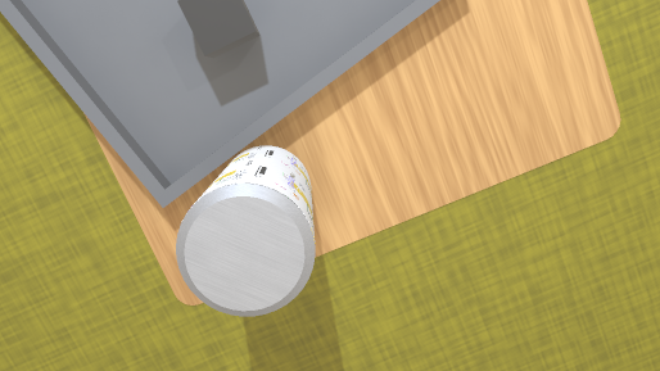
Between the can at (x=251, y=235) and the block at (x=218, y=17), the nearer to the camera turns out to be the can.
distance from the spot at (x=154, y=252) to the block at (x=218, y=17) is roughly 148 mm
The distance from the camera to the spot at (x=616, y=22) is 335 mm.
distance from the can at (x=251, y=235) to the spot at (x=414, y=173) is roughly 160 mm
distance from the spot at (x=405, y=301) to the spot at (x=512, y=150) is roughly 115 mm
In this image, the depth of the spot at (x=154, y=252) is roughly 346 mm.
From the lens, the spot at (x=512, y=150) is about 345 mm away.
